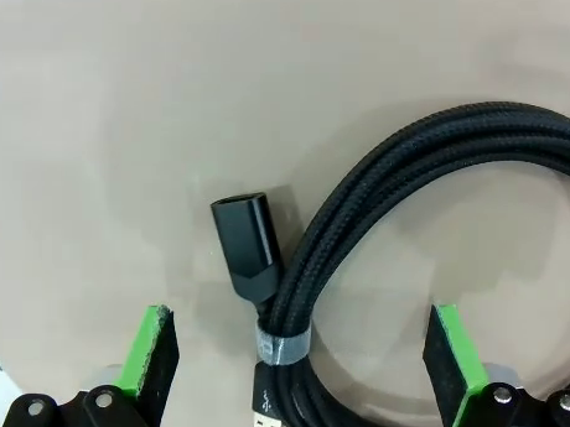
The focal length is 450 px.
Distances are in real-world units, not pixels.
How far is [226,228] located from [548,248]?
0.11 m

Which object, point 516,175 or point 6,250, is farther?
point 6,250

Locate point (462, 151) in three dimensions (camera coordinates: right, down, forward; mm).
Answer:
(50, -17, 119)

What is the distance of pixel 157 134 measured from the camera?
0.470 feet

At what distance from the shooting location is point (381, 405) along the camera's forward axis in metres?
0.16

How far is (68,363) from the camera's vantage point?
185mm

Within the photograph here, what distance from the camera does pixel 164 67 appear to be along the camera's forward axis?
5.36 inches

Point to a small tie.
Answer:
(284, 347)

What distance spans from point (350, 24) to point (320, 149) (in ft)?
0.13

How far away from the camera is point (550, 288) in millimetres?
139

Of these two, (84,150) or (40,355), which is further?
(40,355)

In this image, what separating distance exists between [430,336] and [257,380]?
0.07m

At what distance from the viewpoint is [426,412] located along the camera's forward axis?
162mm

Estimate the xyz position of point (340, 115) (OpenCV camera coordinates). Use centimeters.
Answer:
(1.7, -3.0, 13.3)

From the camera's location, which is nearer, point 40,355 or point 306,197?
point 306,197

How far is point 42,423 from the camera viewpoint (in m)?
0.09

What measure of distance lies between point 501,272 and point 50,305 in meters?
0.18

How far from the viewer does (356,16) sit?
12.3cm
